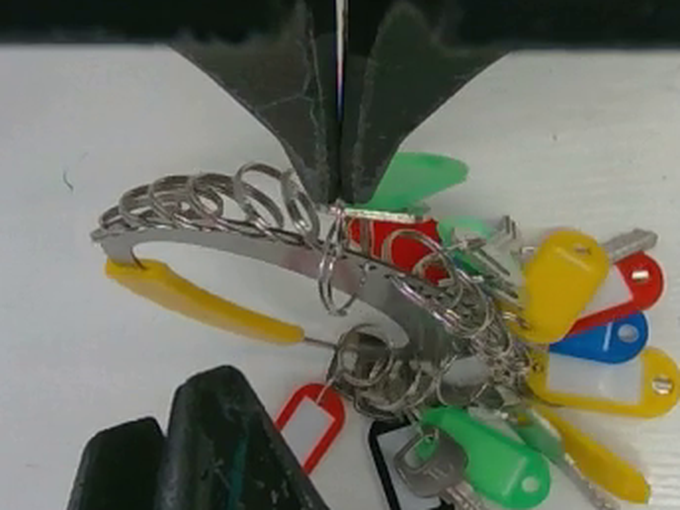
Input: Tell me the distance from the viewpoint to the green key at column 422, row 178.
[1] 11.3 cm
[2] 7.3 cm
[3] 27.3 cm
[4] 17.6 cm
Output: [3] 27.3 cm
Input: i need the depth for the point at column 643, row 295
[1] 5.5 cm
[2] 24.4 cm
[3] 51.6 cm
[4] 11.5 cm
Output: [2] 24.4 cm
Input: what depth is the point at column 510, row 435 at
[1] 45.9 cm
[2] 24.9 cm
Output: [2] 24.9 cm
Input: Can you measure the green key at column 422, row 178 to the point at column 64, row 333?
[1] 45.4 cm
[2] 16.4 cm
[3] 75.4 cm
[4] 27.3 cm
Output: [2] 16.4 cm
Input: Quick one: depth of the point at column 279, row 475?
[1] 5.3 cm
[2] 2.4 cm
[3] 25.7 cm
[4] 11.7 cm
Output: [4] 11.7 cm
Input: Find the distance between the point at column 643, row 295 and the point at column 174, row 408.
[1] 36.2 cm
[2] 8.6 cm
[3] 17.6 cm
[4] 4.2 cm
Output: [3] 17.6 cm
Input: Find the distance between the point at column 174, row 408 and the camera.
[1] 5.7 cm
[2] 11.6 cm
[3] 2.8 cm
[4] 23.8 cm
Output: [2] 11.6 cm
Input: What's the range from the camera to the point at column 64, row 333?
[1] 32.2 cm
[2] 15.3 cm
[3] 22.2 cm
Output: [1] 32.2 cm
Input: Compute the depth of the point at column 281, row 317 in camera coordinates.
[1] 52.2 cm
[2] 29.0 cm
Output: [2] 29.0 cm
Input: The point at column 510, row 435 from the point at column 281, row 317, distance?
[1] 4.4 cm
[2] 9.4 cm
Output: [2] 9.4 cm
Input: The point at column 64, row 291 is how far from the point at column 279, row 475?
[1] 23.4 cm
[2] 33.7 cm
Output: [1] 23.4 cm
